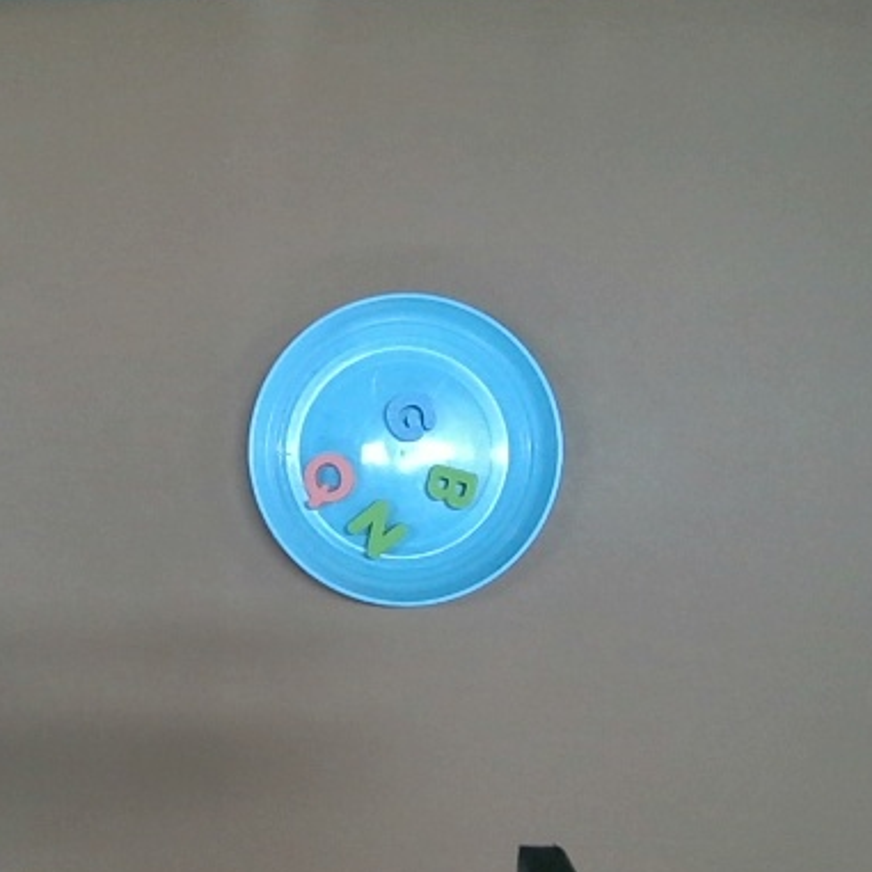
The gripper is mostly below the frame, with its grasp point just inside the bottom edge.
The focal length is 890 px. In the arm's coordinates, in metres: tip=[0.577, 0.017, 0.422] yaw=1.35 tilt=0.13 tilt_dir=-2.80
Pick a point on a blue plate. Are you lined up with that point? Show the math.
Blue plate: pixel (403, 436)
Going straight down, the gripper lands at: (338, 628)
Offset right in the image: about 0.045 m
Offset up in the image: about 0.126 m
Image right, in the arm's axes = (cos(yaw), sin(yaw)) = (cos(1.35), sin(1.35)) = (0.219, 0.976)
Image up, in the arm's axes = (-sin(yaw), cos(yaw)) = (-0.976, 0.219)
Move = offset right * image right + offset up * image up = 0.045 * (0.219, 0.976) + 0.126 * (-0.976, 0.219) = (-0.113, 0.072) m
New position = tip + move = (0.577, 0.017) + (-0.113, 0.072) = (0.464, 0.089) m
Length of the move = sqrt((-0.113)^2 + 0.072^2) = 0.134 m
Lined up (within 0.02 m)? 0.134 >= 0.02, so no
